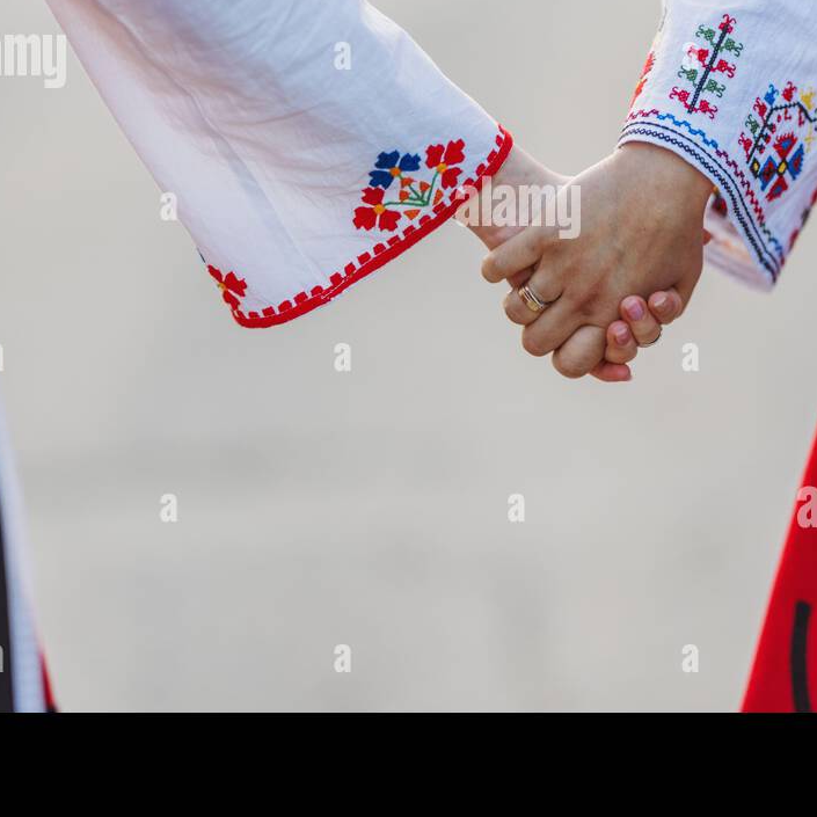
The camera is separated from the red trim on cuff at pixel (x=378, y=250) by 1.59m.
The red trim on cuff at pixel (x=378, y=250) is approximately 0.01m in width.
In camera coordinates, the embroidered cuff at pixel (x=373, y=220) has a depth of 1.58m.
